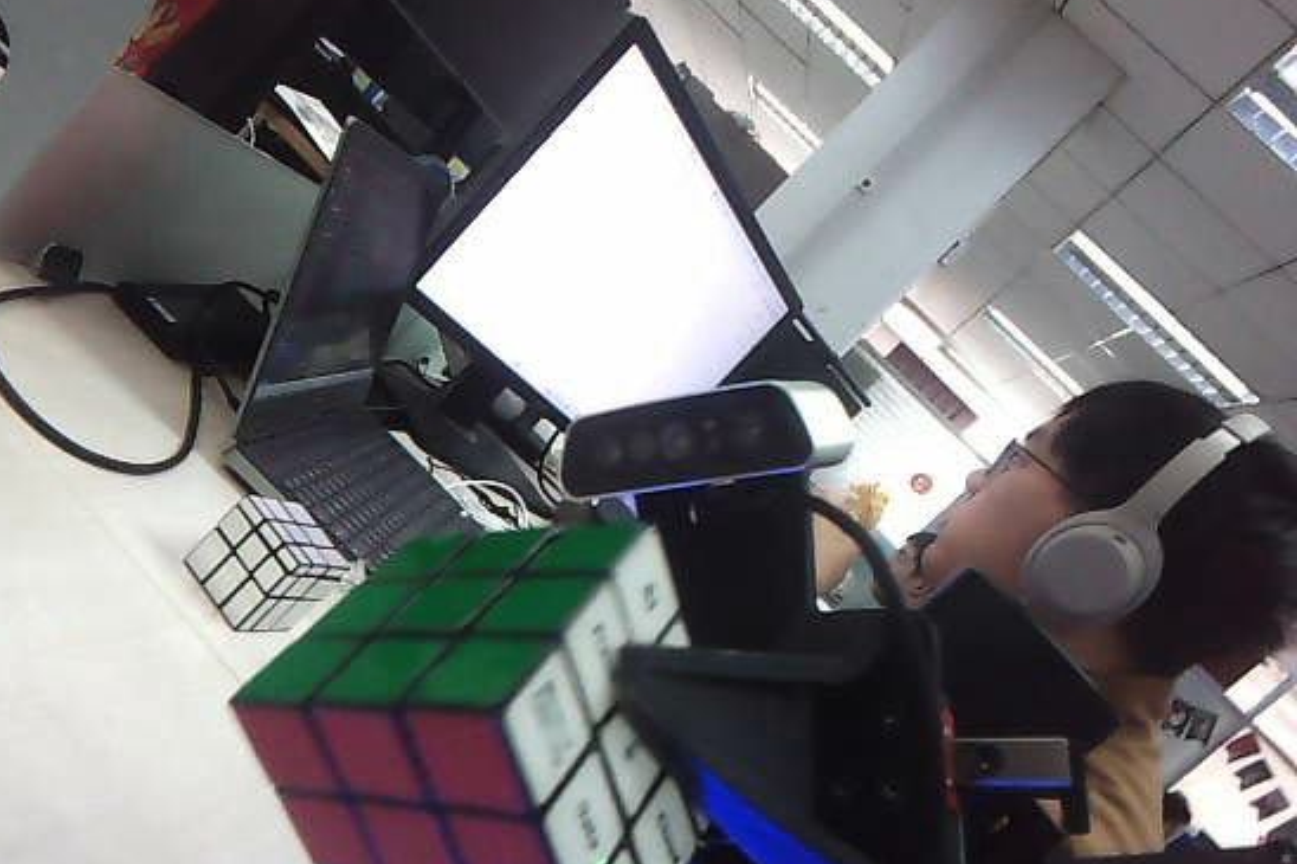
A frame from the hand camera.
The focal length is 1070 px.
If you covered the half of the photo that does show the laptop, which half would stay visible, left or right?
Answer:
right
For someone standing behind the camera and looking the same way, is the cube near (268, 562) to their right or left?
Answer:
left
